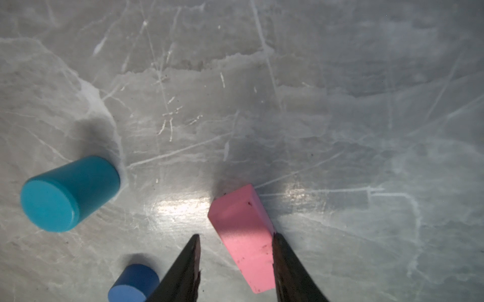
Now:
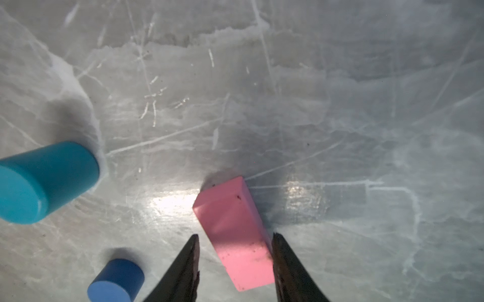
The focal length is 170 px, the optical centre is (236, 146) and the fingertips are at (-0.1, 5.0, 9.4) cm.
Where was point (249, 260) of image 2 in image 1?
[263, 262]
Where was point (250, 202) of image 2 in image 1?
[261, 208]
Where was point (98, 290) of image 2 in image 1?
[118, 294]
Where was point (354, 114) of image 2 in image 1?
[353, 127]
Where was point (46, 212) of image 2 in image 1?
[78, 221]
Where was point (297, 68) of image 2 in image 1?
[300, 87]
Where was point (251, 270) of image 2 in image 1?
[265, 272]
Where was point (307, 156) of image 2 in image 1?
[311, 165]
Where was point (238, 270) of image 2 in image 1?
[253, 273]
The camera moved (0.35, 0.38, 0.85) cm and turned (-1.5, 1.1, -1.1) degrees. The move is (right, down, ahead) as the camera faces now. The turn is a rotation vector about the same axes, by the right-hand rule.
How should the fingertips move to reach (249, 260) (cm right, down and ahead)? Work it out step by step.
Same point in image 1: (263, 262)
Lens distortion: small
Corrected for the turn = (263, 262) rotated by (1.5, -1.1, 1.1) degrees = (257, 256)
Shift in x = 257 - 249 = 8 px, too small to triangulate
Depth ≈ 9.3 cm
Right of the camera ≈ 0.7 cm
Down from the camera ≈ 5.8 cm
From the fingertips = (right, down, depth) - fingertips = (0.7, 5.8, 9.3) - (-0.1, 5.0, 9.4) = (0.8, 0.8, -0.1) cm
Is that point where the fingertips would close? yes
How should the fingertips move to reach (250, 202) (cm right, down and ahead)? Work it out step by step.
Same point in image 1: (261, 208)
Lens distortion: small
Corrected for the turn = (261, 208) rotated by (1.5, -1.1, 1.1) degrees = (256, 203)
Shift in x = 256 - 250 = 6 px, too small to triangulate
Depth ≈ 9.2 cm
Right of the camera ≈ 0.8 cm
Down from the camera ≈ 2.8 cm
From the fingertips = (right, down, depth) - fingertips = (0.8, 2.8, 9.2) - (-0.1, 5.0, 9.4) = (0.9, -2.2, -0.2) cm
Is that point where the fingertips would close? no
